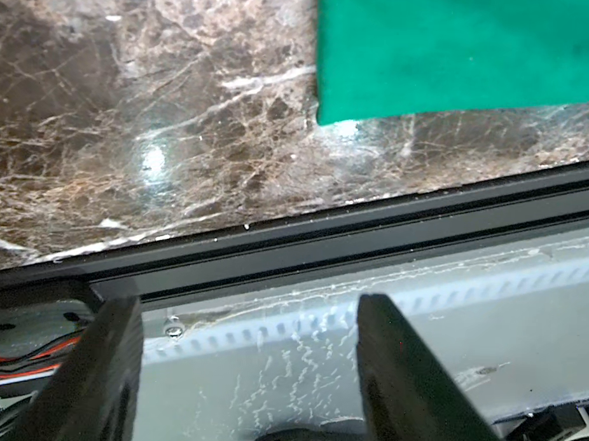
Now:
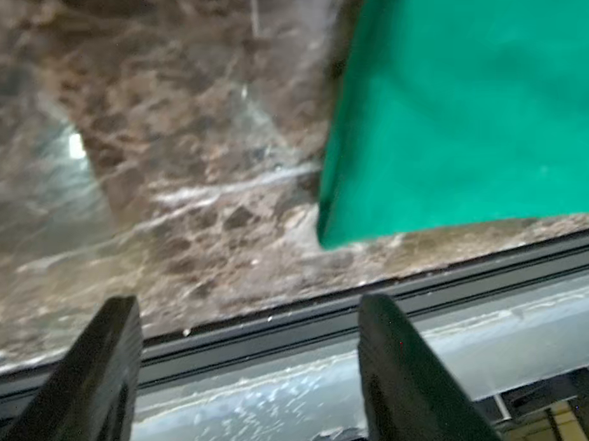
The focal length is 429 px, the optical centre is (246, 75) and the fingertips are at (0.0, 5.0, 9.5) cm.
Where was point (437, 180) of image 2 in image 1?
[391, 66]
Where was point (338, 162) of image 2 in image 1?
[319, 46]
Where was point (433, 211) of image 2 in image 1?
[397, 96]
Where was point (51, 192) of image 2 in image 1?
[159, 73]
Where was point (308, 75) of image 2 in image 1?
out of view
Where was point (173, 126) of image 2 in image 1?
[230, 25]
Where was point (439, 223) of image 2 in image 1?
[407, 110]
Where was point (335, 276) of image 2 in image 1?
[361, 183]
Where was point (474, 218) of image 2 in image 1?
[432, 105]
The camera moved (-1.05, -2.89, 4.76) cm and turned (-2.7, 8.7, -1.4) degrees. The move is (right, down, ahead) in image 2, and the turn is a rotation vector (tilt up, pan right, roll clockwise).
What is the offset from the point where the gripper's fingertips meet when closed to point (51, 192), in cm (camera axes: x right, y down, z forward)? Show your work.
Match in image 1: (159, 73)
Lens distortion: small
With the camera's turn undone = (159, 73) rotated by (2.7, -8.7, 1.4) degrees = (89, 49)
Disparity in y = 49 - 192 = -143 px
Pixels from centre = 49 - 75 = -26 px
Depth = (focal length * move down - pixels from centre * move ahead) / disparity = (429 * (-2.89) - (-26) * 4.76) / (-143) = (-1239.81 - (-123.76)) / (-143) = -1116.05 / (-143) = 7.8 cm
Right of the camera = (x - centre x) * depth / focal length = (51 - 246) * 7.8 / 429 = -3.5 cm
Down from the camera = (y - centre y) * depth / focal length = (192 - 75) * 7.8 / 429 = 2.1 cm
From the fingertips = (right, down, depth) - fingertips = (-3.5, 2.1, 7.8) - (0.0, 5.0, 9.5) = (-3.5, -2.9, -1.7) cm
Between the fingers? no
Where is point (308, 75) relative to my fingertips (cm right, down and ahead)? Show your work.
Match in image 1: out of view, so can't triangulate
Estimated depth ≈ 7.6 cm
Right of the camera = (x - centre x) * depth / focal length = (308 - 246) * 7.6 / 429 = 1.1 cm
Down from the camera = (y - centre y) * depth / focal length = (75 - 75) * 7.6 / 429 = 0.0 cm
From the fingertips = (right, down, depth) - fingertips = (1.1, 0.0, 7.6) - (0.0, 5.0, 9.5) = (1.1, -5.0, -1.9) cm
Between the fingers? no
